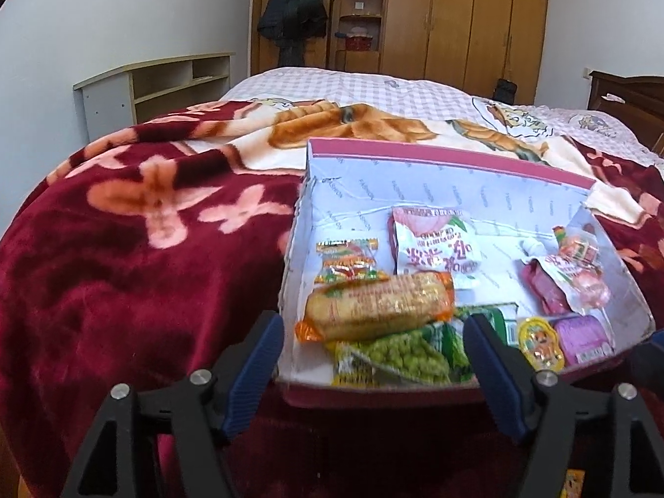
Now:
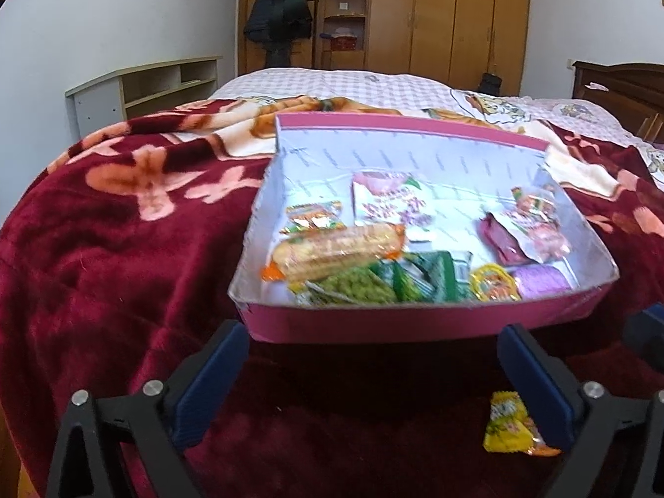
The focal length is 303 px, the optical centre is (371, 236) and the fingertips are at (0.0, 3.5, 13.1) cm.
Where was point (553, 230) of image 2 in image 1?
[595, 278]
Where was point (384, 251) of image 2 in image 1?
[434, 312]
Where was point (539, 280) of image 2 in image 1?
[580, 333]
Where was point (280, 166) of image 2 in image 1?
[309, 195]
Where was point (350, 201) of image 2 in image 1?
[386, 237]
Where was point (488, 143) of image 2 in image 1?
[535, 180]
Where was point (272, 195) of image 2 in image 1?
[302, 230]
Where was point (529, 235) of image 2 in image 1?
[574, 284]
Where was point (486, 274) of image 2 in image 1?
[532, 330]
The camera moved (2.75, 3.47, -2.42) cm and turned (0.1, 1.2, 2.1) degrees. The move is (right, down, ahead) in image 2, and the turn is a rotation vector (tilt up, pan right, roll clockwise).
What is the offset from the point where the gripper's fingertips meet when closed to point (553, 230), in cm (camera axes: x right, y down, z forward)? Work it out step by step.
Same point in image 1: (595, 278)
Lens distortion: too large to triangulate
Depth by eye ≈ 23.7 cm
Right of the camera ≈ 16.4 cm
Down from the camera ≈ -0.6 cm
Offset = (right, down, depth) - fingertips = (16.4, -0.6, 23.7) - (0.0, 3.5, 13.1) = (16.4, -4.1, 10.6) cm
Between the fingers? no
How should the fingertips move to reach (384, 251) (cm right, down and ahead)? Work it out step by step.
Same point in image 1: (434, 312)
Lens distortion: small
With the camera's turn undone = (434, 312) rotated by (-0.1, -1.2, -2.1) degrees = (430, 310)
Shift in y = 310 - 251 = 59 px
Pixels from centre = 310 - 236 = 74 px
Depth = (focal length · move down - pixels from centre · move ahead) / shift = (303 · 3.47 - 74 · (-2.42)) / 59 = (1051.41 - (-179.08)) / 59 = 1230.49 / 59 = 20.9 cm
Right of the camera = (x - centre x) · depth / focal length = (384 - 371) · 20.9 / 303 = 0.9 cm
Down from the camera = (y - centre y) · depth / focal length = (251 - 236) · 20.9 / 303 = 1.0 cm
Offset = (right, down, depth) - fingertips = (0.9, 1.0, 20.9) - (0.0, 3.5, 13.1) = (0.9, -2.5, 7.8) cm
Between the fingers? no
